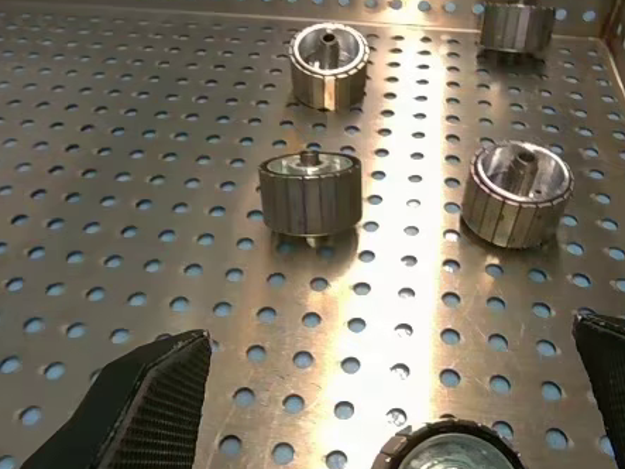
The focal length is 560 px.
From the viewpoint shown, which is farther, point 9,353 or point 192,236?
point 192,236

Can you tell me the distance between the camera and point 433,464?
124 millimetres

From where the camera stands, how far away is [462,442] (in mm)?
125

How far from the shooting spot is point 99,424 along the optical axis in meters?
0.069

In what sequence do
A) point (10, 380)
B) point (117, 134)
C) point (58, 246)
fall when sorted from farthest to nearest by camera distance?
1. point (117, 134)
2. point (58, 246)
3. point (10, 380)

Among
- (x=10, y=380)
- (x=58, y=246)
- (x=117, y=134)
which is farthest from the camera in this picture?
(x=117, y=134)

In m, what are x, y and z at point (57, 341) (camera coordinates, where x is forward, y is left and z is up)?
(0.181, 0.082, -0.035)

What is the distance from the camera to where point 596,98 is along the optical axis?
10.44 inches

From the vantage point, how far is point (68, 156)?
0.796ft

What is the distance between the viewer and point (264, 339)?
17.9cm

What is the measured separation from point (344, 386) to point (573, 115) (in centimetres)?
17.6

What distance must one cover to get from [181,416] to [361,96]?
0.206 m

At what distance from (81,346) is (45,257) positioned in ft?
0.143

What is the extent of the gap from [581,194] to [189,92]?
18.3cm

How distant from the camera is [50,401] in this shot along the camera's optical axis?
16.6cm

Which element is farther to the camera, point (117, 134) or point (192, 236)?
point (117, 134)

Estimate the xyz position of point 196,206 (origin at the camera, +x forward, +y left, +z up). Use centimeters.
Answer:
(22.1, 4.5, 1.1)

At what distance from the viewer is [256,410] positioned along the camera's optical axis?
162 millimetres

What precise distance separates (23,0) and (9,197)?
0.169 m

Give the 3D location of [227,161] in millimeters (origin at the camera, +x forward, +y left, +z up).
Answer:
(239, 35, 30)

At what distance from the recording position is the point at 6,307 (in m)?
0.190

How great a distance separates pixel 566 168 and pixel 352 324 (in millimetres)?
94
